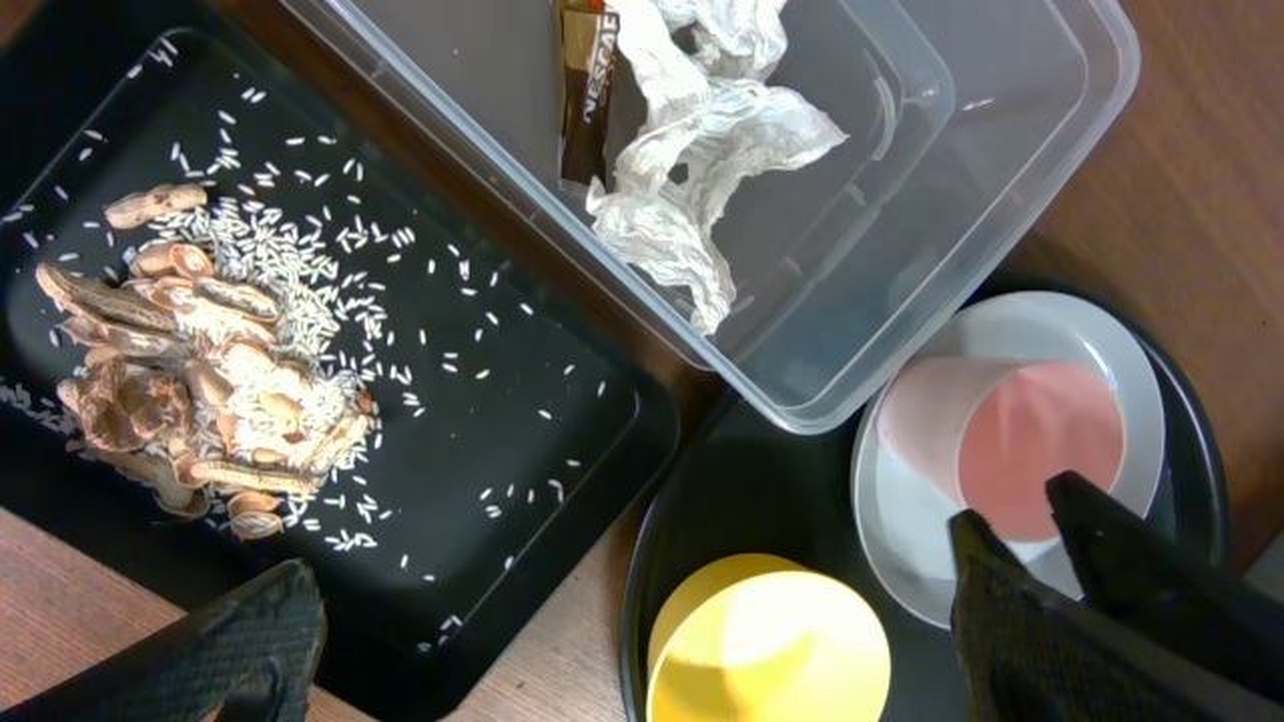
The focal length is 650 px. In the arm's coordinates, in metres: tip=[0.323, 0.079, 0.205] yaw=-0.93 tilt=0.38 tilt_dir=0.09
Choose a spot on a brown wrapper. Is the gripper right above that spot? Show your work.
Brown wrapper: at (590, 29)
Where the gripper would land: (548, 374)
Offset right in the image ≈ 0.015 m
Offset up in the image ≈ 0.140 m
Image right, in the arm's axes = (cos(yaw), sin(yaw)) = (cos(-0.93), sin(-0.93)) = (0.598, -0.802)
Image up, in the arm's axes = (-sin(yaw), cos(yaw)) = (0.802, 0.598)
Move = offset right * image right + offset up * image up = 0.015 * (0.598, -0.802) + 0.140 * (0.802, 0.598) = (0.121, 0.072) m
New position = tip + move = (0.323, 0.079) + (0.121, 0.072) = (0.444, 0.151) m
Length of the move = sqrt(0.121^2 + 0.072^2) = 0.141 m
Lined up (within 0.02 m)? 0.141 >= 0.02, so no
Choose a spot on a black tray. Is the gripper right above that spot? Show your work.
Black tray: at (755, 488)
Where the gripper would land: (548, 374)
Offset right in the image ≈ 0.105 m
Offset up in the image ≈ -0.061 m
Image right, in the arm's axes = (cos(yaw), sin(yaw)) = (cos(-0.93), sin(-0.93)) = (0.598, -0.802)
Image up, in the arm's axes = (-sin(yaw), cos(yaw)) = (0.802, 0.598)
Move = offset right * image right + offset up * image up = 0.105 * (0.598, -0.802) + (-0.061) * (0.802, 0.598) = (0.014, -0.121) m
New position = tip + move = (0.323, 0.079) + (0.014, -0.121) = (0.337, -0.042) m
Length of the move = sqrt(0.014^2 + (-0.121)^2) = 0.122 m
Lined up (within 0.02 m)? 0.122 >= 0.02, so no
